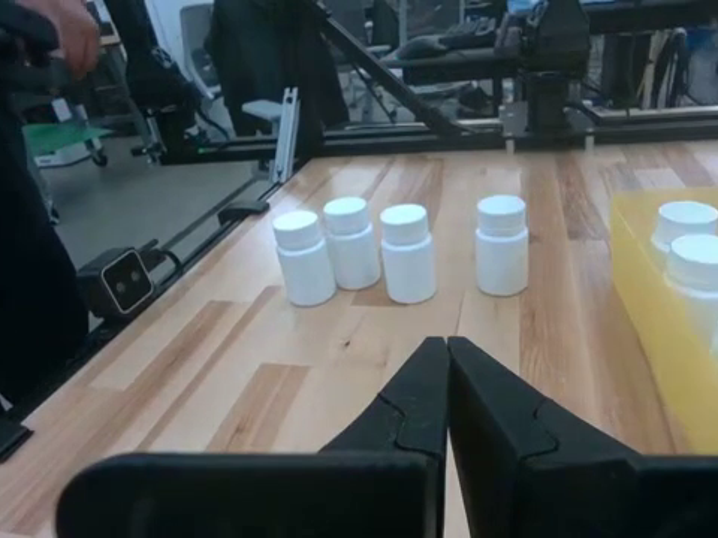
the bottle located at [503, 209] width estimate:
3.8 centimeters.
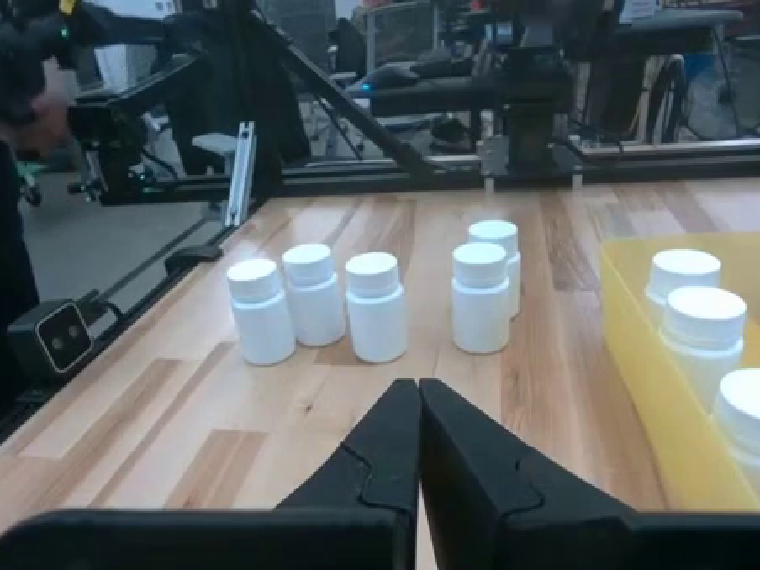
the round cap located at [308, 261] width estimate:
3.5 centimeters.
